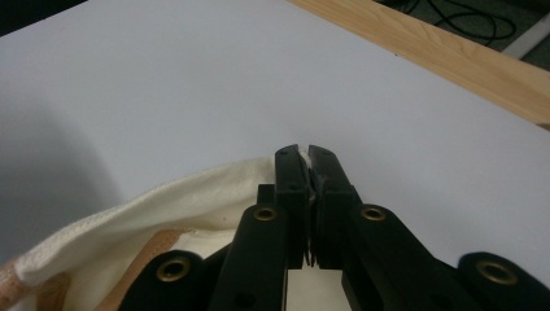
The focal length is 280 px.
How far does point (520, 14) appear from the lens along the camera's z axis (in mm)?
1288

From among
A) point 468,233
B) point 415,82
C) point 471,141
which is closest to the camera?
point 468,233

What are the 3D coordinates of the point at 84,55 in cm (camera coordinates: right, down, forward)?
(-22.7, -12.0, 33.6)

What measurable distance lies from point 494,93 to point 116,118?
36.6 cm

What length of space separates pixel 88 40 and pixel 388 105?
364 millimetres

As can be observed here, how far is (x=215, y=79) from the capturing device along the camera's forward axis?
0.286m

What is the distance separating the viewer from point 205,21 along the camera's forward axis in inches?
13.80

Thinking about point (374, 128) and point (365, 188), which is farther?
point (374, 128)

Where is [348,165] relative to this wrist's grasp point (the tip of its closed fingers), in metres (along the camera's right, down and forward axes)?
(0.047, 0.001, 0.103)

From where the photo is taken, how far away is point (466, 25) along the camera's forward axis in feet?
4.238

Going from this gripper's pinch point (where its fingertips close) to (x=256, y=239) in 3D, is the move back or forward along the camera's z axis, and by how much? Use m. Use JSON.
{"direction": "back", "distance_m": 0.049}

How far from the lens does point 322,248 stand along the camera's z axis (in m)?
0.079

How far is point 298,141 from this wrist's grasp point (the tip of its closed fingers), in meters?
0.122

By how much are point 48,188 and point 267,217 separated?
24.3cm

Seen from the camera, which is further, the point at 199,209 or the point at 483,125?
the point at 483,125

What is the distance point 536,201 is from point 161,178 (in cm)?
26.8

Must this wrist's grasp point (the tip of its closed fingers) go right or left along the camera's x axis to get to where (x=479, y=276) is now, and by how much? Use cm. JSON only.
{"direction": "right", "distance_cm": 3.1}

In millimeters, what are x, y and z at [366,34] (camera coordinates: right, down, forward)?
(111, -147, 341)

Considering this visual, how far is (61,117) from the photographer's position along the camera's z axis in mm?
278

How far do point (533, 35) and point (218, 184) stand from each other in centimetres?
159.3

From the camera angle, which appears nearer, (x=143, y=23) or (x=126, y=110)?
(x=126, y=110)

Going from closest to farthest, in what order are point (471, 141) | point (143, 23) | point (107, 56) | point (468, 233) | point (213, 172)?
point (213, 172), point (468, 233), point (471, 141), point (107, 56), point (143, 23)

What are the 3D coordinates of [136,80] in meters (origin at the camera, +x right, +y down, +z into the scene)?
(-0.146, -0.079, 0.298)

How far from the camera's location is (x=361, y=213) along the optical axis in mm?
71

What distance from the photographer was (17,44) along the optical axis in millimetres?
363

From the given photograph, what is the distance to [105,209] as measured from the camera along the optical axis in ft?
0.702

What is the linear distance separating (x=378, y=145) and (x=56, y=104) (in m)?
0.318
